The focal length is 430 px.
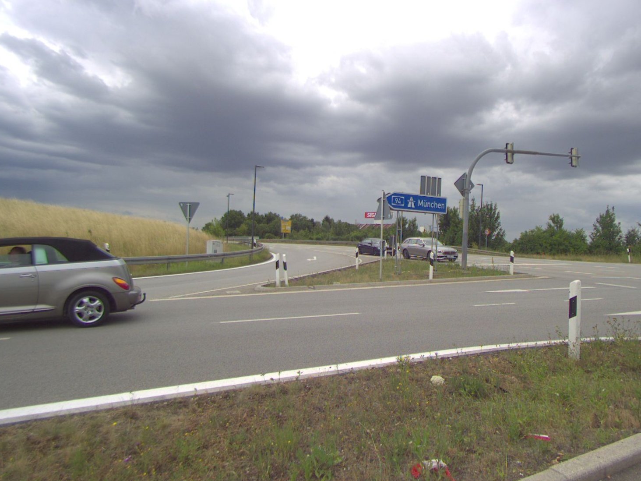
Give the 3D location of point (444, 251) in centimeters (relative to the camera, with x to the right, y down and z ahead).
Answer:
(774, 67, 2640)

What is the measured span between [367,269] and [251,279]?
706cm

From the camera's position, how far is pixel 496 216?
4964 cm

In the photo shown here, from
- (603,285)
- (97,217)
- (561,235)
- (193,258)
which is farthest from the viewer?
(561,235)

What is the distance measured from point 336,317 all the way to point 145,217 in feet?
90.6

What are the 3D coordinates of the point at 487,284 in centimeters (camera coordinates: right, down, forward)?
(560, 139, 1403)

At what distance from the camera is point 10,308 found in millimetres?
7188

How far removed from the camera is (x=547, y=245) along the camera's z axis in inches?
1696

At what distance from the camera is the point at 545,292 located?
39.7ft

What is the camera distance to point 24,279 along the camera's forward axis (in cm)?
727

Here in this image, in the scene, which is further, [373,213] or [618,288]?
[373,213]

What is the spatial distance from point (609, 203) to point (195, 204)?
4137 centimetres

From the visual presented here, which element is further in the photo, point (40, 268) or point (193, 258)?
point (193, 258)

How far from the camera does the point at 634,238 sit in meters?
41.0

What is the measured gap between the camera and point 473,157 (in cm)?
2047

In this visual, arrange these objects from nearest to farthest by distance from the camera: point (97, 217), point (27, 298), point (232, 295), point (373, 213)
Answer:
point (27, 298) → point (232, 295) → point (373, 213) → point (97, 217)

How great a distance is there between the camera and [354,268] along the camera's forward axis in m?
20.1

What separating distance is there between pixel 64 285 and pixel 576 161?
25041mm

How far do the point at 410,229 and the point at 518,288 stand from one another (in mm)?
53730

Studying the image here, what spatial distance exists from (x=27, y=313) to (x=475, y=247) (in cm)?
4142

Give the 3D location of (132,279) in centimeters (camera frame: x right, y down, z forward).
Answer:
(-332, 66, 793)

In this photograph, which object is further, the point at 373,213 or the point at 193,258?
the point at 193,258

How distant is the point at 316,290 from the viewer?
12.5 meters
